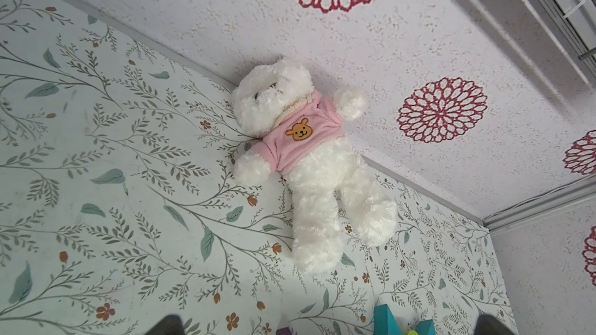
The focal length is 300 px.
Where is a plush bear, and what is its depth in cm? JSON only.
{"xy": [283, 112], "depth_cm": 44.3}
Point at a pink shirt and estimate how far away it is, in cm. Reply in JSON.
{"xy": [310, 126], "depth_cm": 44.6}
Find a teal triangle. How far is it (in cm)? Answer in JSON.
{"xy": [388, 331], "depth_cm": 44.6}
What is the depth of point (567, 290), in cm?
72.5
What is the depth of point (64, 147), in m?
0.33
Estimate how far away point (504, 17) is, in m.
0.45
